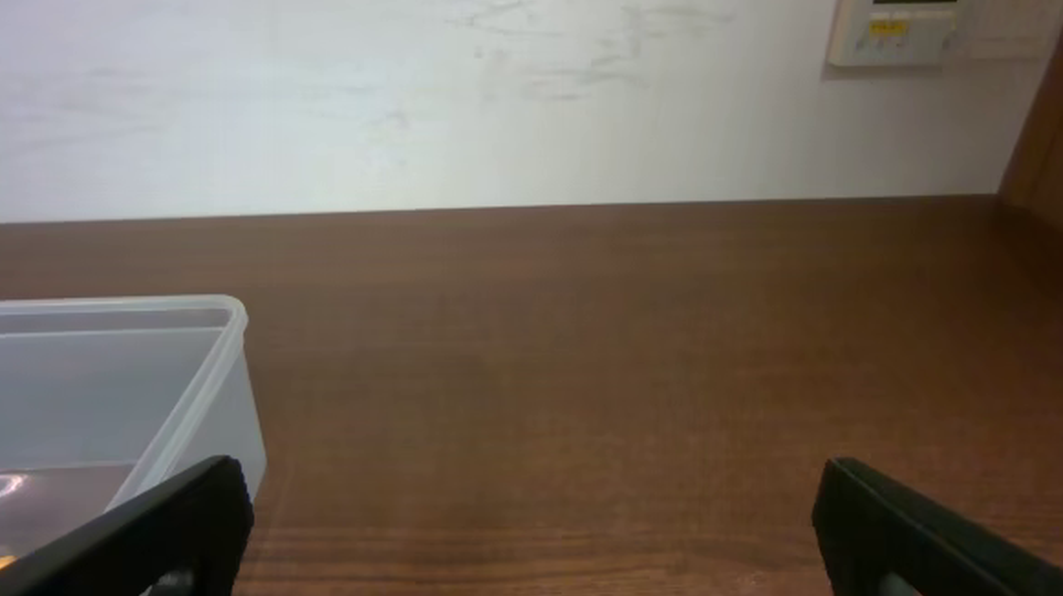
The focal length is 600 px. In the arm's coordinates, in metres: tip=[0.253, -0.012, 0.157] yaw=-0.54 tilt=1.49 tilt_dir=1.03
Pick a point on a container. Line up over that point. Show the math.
Container: pixel (99, 388)
Spot straight below the gripper: below the picture
Gap right in the picture ≈ -0.216 m
Gap up in the picture ≈ 0.161 m
Picture right, in the arm's axes = (cos(yaw), sin(yaw)) = (cos(-0.54), sin(-0.54)) = (0.858, -0.514)
Picture up, in the arm's axes = (-sin(yaw), cos(yaw)) = (0.514, 0.858)
Move = gap right · picture right + gap up · picture up = -0.216 · (0.858, -0.514) + 0.161 · (0.514, 0.858) = (-0.103, 0.249) m
Target = tip + move = (0.253, -0.012) + (-0.103, 0.249) = (0.150, 0.237) m
Length of the move = √((-0.103)² + 0.249²) = 0.269 m
Lined up before the move (within 0.02 m)? 0.269 ≥ 0.02, so no
